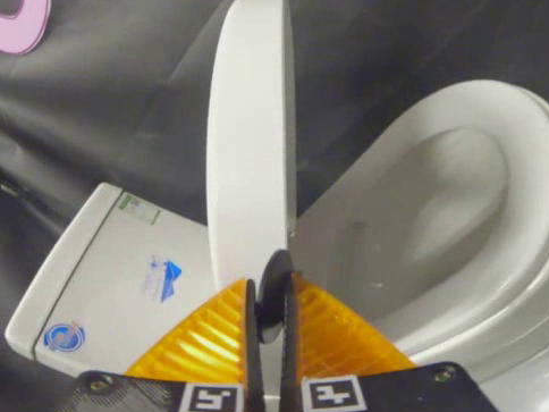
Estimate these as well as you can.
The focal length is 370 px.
1. I need to know: is pixel (65, 302) over 22 cm from the camera?
yes
2. I need to know: is pixel (346, 38) over 30 cm from the camera?
yes
3. I need to know: is pixel (179, 312) over 90 cm from the camera?
no
4. I need to know: is pixel (307, 345) over 8 cm from the camera?
yes
